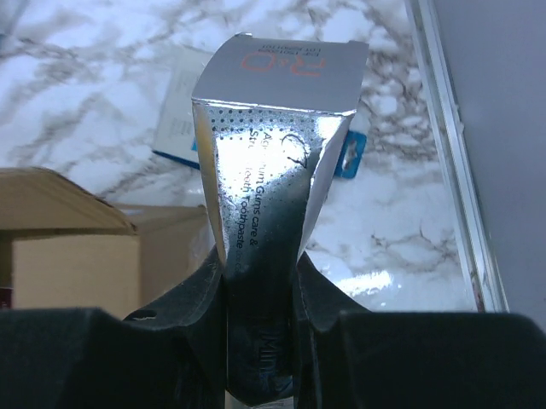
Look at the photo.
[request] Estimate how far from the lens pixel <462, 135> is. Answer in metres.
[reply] 0.378 metres
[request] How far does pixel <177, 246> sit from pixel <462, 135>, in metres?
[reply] 0.331 metres
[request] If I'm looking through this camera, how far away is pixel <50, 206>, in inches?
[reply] 6.4 inches
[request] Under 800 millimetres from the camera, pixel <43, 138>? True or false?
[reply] True
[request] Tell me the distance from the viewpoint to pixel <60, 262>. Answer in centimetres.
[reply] 19.8 centimetres
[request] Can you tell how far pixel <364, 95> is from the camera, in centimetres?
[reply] 36.6 centimetres
